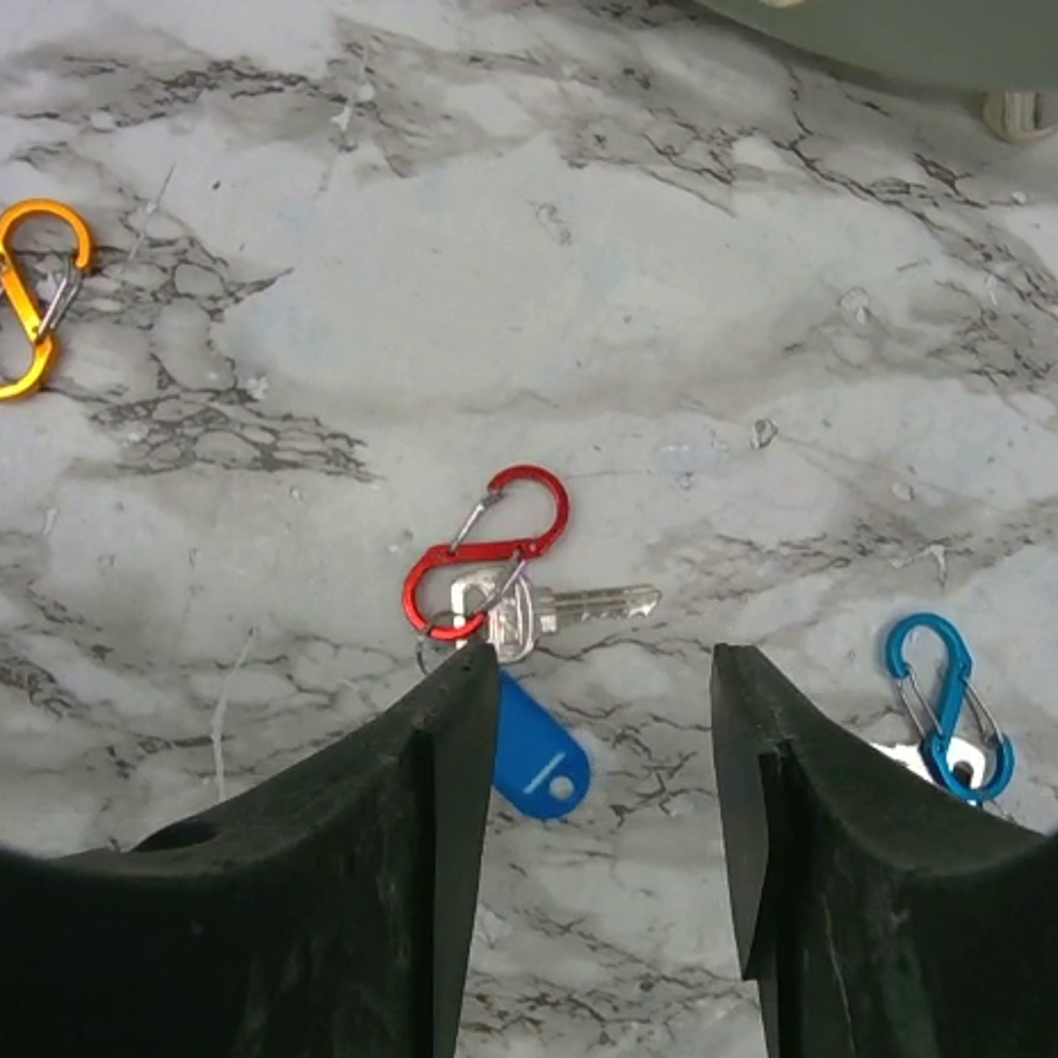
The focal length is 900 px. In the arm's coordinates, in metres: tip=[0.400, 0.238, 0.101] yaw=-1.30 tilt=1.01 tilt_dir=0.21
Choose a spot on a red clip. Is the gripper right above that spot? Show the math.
Red clip: at (454, 552)
Going straight down, the gripper lands at: (583, 663)
Gap right in the image ≈ -0.033 m
Gap up in the image ≈ 0.028 m
Image right, in the arm's axes = (cos(yaw), sin(yaw)) = (cos(-1.30), sin(-1.30)) = (0.267, -0.964)
Image up, in the arm's axes = (-sin(yaw), cos(yaw)) = (0.964, 0.267)
Move = gap right × image right + gap up × image up = -0.033 × (0.267, -0.964) + 0.028 × (0.964, 0.267) = (0.018, 0.039) m
Goal = tip + move = (0.400, 0.238) + (0.018, 0.039) = (0.418, 0.277) m
Distance to move = √(0.018² + 0.039²) = 0.043 m
Lined up (within 0.02 m)? 0.043 ≥ 0.02, so no
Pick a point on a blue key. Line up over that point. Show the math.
Blue key: at (541, 764)
Going straight down, the gripper lands at: (583, 663)
Gap right in the image ≈ -0.011 m
Gap up in the image ≈ -0.025 m
Image right, in the arm's axes = (cos(yaw), sin(yaw)) = (cos(-1.30), sin(-1.30)) = (0.267, -0.964)
Image up, in the arm's axes = (-sin(yaw), cos(yaw)) = (0.964, 0.267)
Move = gap right × image right + gap up × image up = -0.011 × (0.267, -0.964) + (-0.025) × (0.964, 0.267) = (-0.027, 0.004) m
Goal = tip + move = (0.400, 0.238) + (-0.027, 0.004) = (0.373, 0.242) m
Distance to move = √((-0.027)² + 0.004²) = 0.027 m
Lined up already (within 0.02 m)? 0.027 ≥ 0.02, so no
